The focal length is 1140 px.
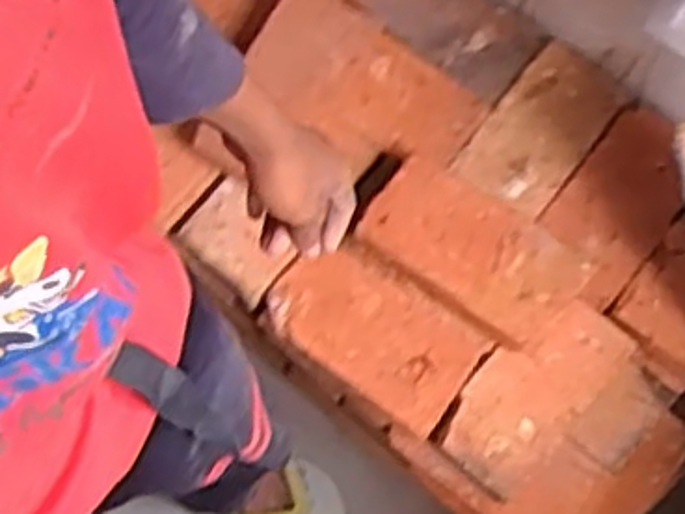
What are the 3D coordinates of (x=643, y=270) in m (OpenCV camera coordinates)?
(0.282, 0.013, 1.074)

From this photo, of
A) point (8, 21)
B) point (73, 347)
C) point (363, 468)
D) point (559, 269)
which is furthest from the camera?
point (363, 468)

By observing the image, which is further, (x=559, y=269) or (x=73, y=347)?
(x=559, y=269)

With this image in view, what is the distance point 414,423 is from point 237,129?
0.454m

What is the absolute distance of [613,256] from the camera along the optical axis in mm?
1075

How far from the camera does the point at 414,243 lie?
3.363ft

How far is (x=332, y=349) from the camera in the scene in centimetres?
104.7

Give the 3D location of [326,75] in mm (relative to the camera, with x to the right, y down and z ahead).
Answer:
(-15, -173, 1084)

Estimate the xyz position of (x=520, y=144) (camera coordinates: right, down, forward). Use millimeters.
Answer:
(173, -110, 1113)

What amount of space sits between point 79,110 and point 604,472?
83.7 cm

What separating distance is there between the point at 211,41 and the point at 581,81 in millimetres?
614

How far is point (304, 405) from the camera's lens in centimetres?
139.1

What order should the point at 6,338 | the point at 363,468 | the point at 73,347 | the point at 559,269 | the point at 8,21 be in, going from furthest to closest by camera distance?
the point at 363,468, the point at 559,269, the point at 73,347, the point at 6,338, the point at 8,21

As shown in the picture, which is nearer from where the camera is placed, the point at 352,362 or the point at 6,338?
the point at 6,338

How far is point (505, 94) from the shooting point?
3.673 feet

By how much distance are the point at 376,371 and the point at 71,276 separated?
681 millimetres

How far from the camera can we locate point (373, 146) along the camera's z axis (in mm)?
1088

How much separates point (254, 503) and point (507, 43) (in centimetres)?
61.2

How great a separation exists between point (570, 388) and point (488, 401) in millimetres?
79

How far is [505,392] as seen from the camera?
1036mm

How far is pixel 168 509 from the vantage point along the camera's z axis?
136.8 centimetres

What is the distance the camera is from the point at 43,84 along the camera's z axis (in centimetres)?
31.5

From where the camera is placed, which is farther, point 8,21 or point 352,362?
point 352,362
